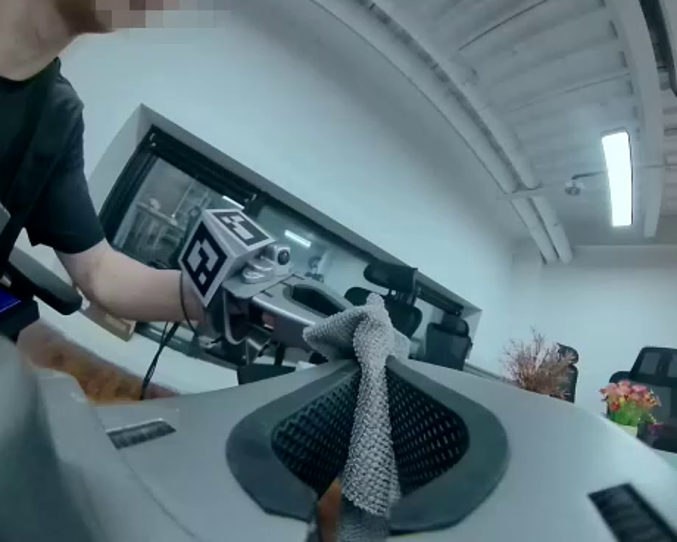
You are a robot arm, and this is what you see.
The camera sees the spot at 509,118 at a depth of one hundred sixty-one centimetres.
Between the spot at 348,280 and the spot at 476,242, the lens is nearest to the spot at 348,280.
Measured from the camera, the spot at 209,156 is one hundred fifty centimetres away.
Along the camera's viewing axis, the spot at 320,137 is one hundred sixty-five centimetres out.
Of the spot at 337,121 and the spot at 481,289, the camera is farther from the spot at 481,289.
